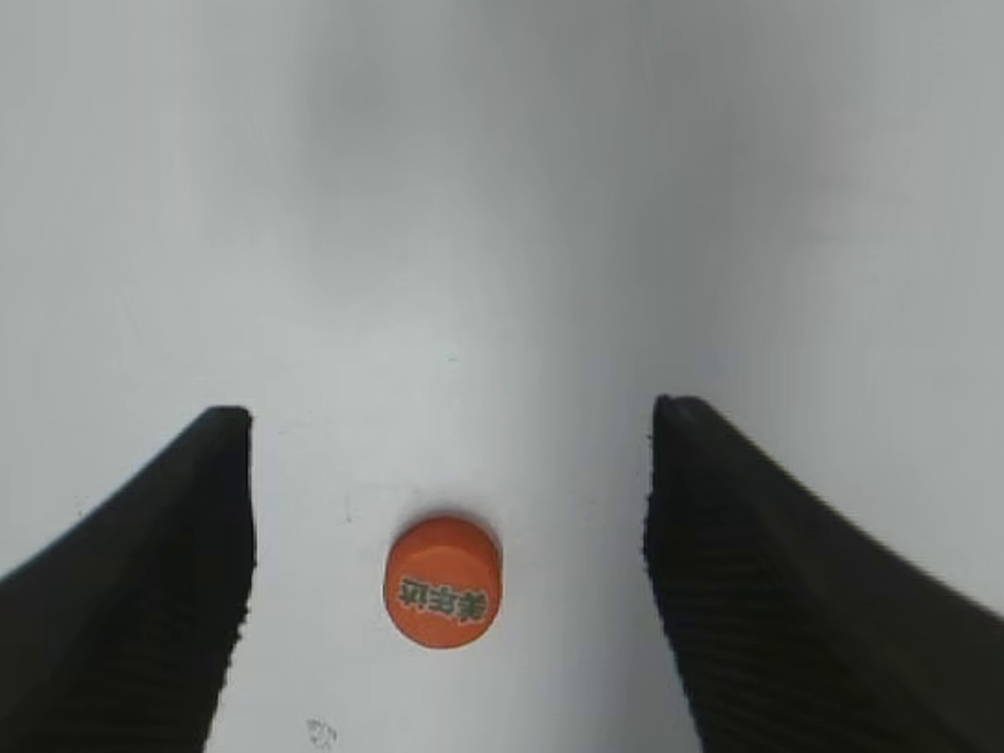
<question>How wide should I open the fingers to get around the cap?</question>
<answer>It's about 28 mm across.</answer>
